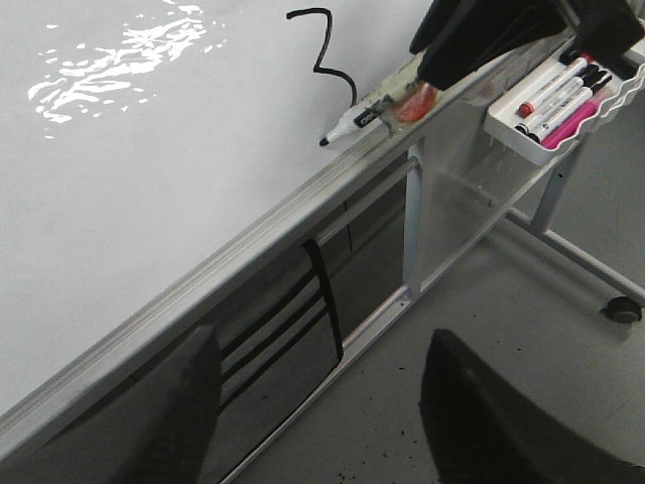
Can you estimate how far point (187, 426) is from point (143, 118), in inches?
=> 8.5 inches
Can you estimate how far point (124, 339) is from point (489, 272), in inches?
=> 40.4 inches
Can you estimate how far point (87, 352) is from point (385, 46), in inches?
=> 10.4 inches
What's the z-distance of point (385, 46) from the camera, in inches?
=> 13.3 inches
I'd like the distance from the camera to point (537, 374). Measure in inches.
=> 40.7 inches
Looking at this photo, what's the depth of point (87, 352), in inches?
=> 10.8 inches
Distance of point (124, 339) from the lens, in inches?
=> 11.2 inches
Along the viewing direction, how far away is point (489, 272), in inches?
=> 46.3 inches
